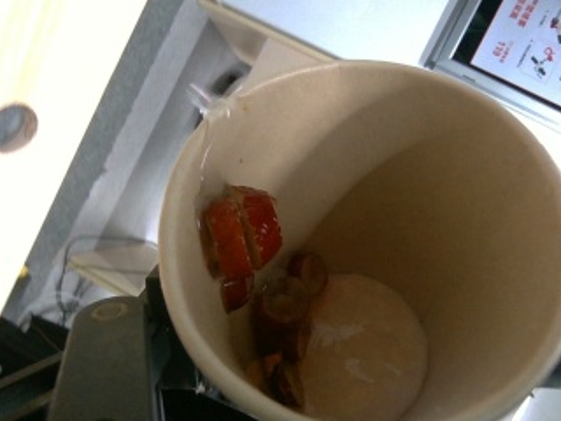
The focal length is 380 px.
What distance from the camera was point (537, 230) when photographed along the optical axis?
2.96 inches

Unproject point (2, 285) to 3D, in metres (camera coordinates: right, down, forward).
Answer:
(-0.309, 0.084, 0.455)

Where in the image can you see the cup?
(437,237)

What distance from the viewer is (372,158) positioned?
0.120 m

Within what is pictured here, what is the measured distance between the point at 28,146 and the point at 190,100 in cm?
149.3

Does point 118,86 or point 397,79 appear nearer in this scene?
point 397,79

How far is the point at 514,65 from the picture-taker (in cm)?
132.5

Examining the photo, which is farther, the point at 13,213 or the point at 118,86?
the point at 118,86

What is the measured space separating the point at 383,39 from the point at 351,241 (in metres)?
1.433

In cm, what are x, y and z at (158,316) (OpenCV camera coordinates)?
(-2.3, 2.0, 7.5)

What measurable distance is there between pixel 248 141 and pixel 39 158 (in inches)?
15.72

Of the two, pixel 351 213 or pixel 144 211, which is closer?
pixel 351 213

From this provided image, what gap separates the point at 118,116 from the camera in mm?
1436

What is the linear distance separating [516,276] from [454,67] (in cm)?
151.2

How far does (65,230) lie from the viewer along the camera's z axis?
4.901ft

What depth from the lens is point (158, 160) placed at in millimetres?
1820

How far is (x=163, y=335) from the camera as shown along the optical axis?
2.94 inches

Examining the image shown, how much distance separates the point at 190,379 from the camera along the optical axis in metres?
0.076
